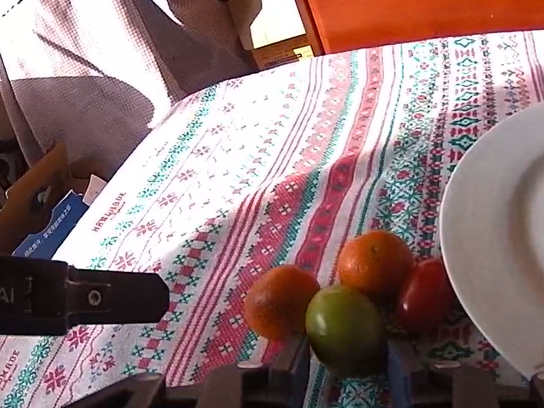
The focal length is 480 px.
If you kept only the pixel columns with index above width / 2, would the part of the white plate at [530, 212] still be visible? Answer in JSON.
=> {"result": "yes"}
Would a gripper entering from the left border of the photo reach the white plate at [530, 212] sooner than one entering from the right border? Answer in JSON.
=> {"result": "no"}
